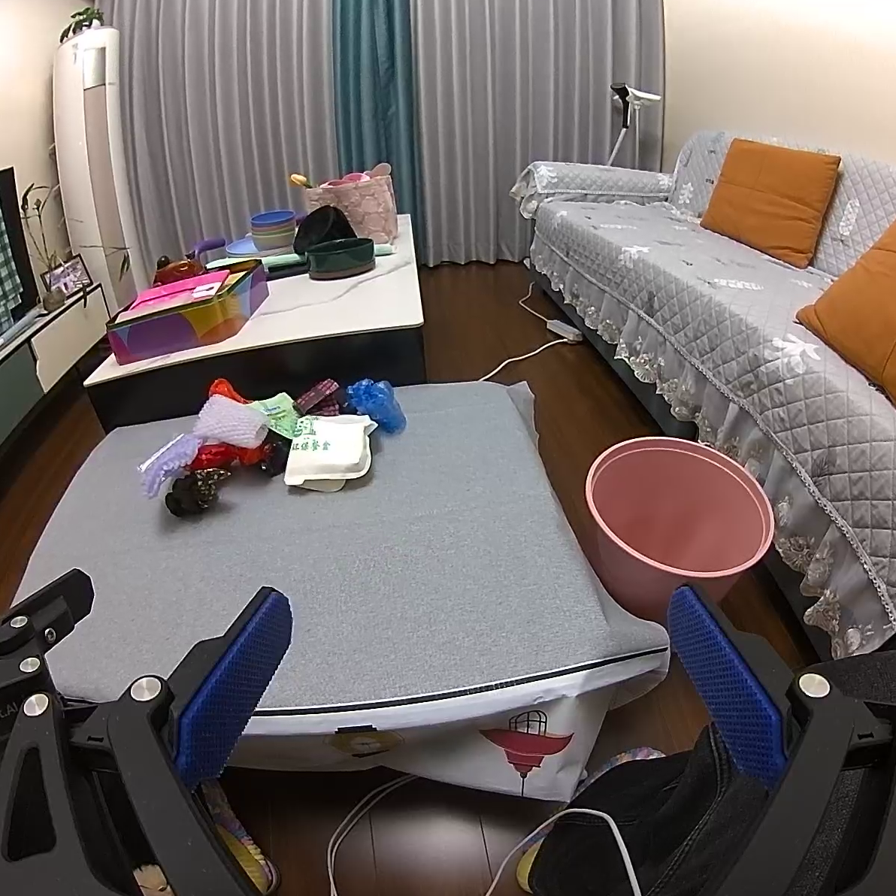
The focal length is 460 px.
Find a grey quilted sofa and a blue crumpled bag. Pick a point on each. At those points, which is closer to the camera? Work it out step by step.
Grey quilted sofa: pixel (782, 288), depth: about 81.6 cm
Blue crumpled bag: pixel (375, 401), depth: about 55.5 cm
Depths: 55.5 < 81.6
Answer: blue crumpled bag
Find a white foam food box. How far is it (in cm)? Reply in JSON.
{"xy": [330, 452], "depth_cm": 49.4}
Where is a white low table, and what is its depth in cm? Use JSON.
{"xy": [330, 309], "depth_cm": 68.0}
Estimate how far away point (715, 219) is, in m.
1.293
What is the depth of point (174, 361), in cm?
56.9
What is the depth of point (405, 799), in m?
0.476
